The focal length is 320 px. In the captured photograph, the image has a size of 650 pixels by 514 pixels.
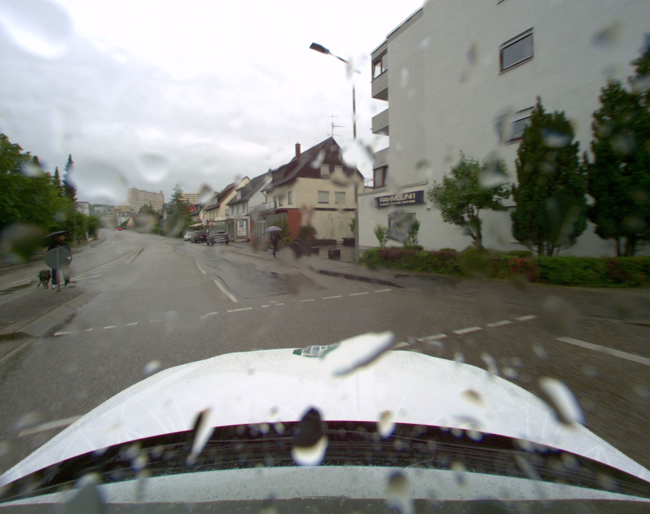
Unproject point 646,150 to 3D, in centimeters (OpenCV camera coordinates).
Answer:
(738, -244, 740)

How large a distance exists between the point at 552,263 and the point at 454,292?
2.57 metres

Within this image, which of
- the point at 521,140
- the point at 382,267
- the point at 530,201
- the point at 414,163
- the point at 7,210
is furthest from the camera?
the point at 7,210

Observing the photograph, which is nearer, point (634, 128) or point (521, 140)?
point (634, 128)

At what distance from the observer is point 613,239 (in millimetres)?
9547

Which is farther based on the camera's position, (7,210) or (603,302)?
(7,210)

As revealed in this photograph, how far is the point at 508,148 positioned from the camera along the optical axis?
1192 centimetres

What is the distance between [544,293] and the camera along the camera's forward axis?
22.7ft

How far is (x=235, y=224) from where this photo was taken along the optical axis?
45681mm

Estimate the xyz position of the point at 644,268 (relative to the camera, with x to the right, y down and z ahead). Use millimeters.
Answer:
(6975, 225, 7264)

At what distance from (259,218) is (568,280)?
2974 cm

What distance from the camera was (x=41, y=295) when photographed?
818cm

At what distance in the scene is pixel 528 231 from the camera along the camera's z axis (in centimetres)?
858

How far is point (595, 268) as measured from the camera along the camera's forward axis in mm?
7608

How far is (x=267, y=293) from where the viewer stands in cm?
793

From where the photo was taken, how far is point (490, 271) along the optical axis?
884 centimetres

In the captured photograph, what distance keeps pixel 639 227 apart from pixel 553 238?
1.56 meters

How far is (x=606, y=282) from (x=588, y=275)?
35cm

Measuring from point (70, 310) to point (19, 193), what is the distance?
108 ft

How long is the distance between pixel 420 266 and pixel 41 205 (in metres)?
37.9

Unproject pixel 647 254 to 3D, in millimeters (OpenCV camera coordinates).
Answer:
(8711, -86, 8969)

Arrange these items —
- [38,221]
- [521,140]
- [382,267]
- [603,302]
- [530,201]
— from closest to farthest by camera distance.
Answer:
[603,302] → [530,201] → [521,140] → [382,267] → [38,221]

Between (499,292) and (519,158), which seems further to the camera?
(519,158)
